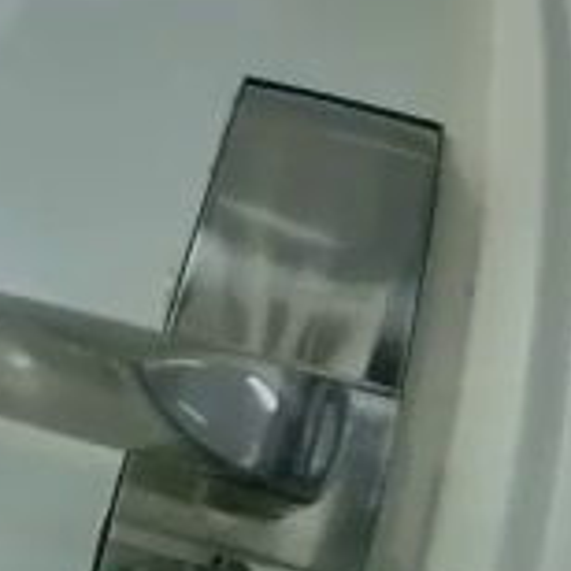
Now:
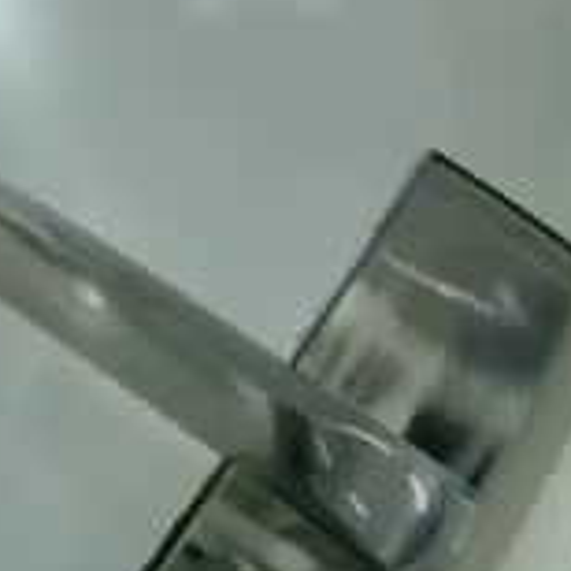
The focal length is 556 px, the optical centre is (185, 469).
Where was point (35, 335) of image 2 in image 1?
out of view
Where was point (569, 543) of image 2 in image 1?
[506, 402]
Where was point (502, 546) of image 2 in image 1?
[445, 431]
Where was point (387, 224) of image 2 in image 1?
[220, 162]
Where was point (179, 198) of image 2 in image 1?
[16, 211]
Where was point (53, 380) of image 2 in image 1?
out of view
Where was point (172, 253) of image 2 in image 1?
[23, 265]
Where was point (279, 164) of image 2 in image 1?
[102, 145]
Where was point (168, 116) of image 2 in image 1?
out of view
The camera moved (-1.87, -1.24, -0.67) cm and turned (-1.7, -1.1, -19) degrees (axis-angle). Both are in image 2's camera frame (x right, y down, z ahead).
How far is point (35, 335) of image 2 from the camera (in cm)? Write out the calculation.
Same point in image 1: out of view, so can't triangulate
Depth by eye ≈ 16.7 cm
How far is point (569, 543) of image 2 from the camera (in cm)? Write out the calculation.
Same point in image 1: (506, 402)
Lens distortion: too large to triangulate
Depth by eye ≈ 12.9 cm
